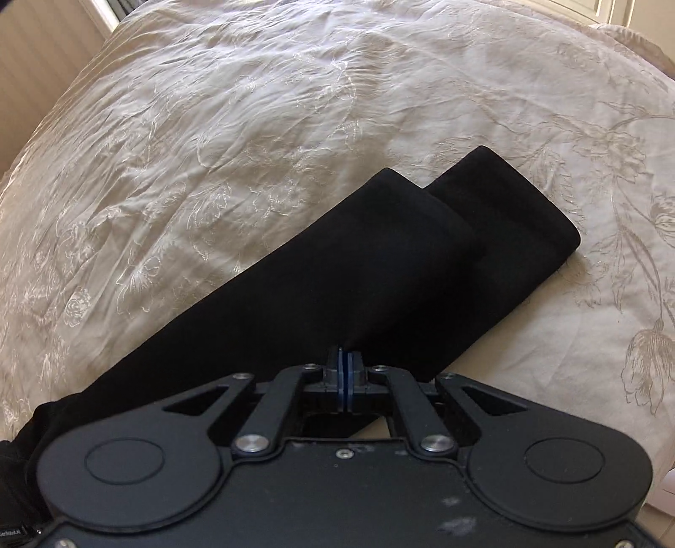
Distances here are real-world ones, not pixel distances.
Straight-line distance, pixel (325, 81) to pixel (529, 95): 0.198 m.
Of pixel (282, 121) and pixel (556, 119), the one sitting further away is pixel (282, 121).
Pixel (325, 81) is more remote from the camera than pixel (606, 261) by 0.131 m.
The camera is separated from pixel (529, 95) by 0.211 m.
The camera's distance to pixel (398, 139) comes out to 0.225 m.
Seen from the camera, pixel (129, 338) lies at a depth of 0.210 m.
